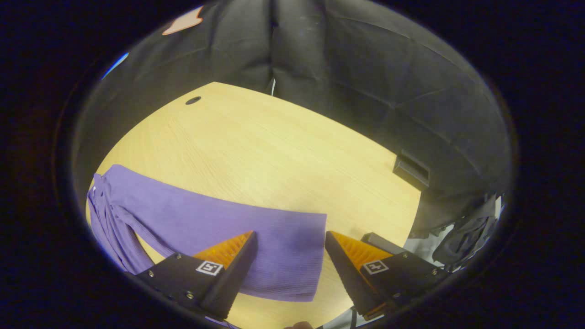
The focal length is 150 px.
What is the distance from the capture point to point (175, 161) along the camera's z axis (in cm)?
20.5

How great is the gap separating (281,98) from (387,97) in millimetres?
438

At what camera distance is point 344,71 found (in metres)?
0.36

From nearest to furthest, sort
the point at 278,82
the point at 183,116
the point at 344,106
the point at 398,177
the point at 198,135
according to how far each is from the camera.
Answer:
the point at 398,177 → the point at 198,135 → the point at 183,116 → the point at 344,106 → the point at 278,82

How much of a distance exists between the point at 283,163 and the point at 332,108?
0.41 metres

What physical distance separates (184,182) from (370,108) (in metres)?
0.56

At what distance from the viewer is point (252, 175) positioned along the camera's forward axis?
0.20m

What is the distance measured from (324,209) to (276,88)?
607 mm

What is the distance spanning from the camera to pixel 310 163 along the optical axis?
0.23m

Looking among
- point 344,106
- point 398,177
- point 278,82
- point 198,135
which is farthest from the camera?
point 278,82

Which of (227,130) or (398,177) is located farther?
(227,130)

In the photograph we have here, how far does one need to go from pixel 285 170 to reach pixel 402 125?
45.6 centimetres

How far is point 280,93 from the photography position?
0.57 meters

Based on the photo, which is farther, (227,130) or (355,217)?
(227,130)

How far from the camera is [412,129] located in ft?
1.20

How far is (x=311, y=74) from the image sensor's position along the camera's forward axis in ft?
1.41

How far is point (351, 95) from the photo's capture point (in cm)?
42.3

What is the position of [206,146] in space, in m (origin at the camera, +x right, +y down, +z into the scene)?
(-0.157, -0.044, 0.230)

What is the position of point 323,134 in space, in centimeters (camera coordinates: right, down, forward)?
(5.7, -7.4, 26.8)

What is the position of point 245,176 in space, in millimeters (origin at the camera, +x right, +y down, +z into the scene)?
(-69, 13, 203)

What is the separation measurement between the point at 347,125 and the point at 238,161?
46.1 cm

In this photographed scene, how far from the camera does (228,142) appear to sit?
0.24 m

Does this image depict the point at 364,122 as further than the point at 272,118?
Yes
